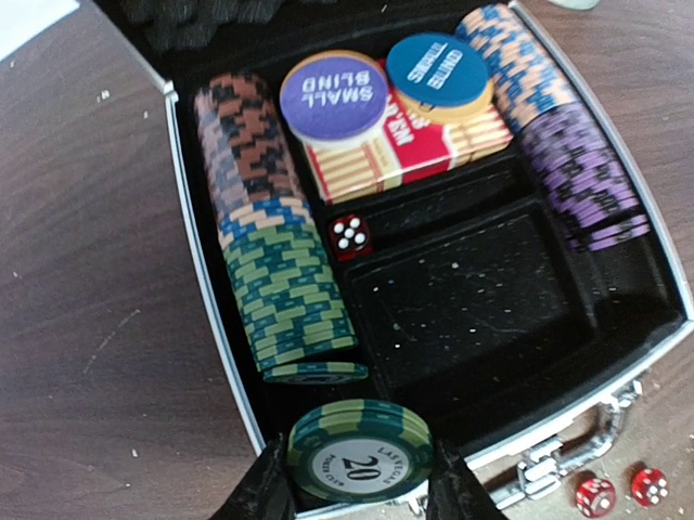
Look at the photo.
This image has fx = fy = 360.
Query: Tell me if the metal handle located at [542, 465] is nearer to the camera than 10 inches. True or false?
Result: true
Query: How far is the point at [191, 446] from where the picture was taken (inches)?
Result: 6.0 inches
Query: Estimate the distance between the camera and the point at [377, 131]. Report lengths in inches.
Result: 5.9 inches
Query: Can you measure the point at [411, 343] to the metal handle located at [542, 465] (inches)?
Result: 3.1 inches
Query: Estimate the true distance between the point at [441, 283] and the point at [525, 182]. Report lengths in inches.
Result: 2.5 inches
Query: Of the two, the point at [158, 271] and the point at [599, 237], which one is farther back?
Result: the point at [158, 271]
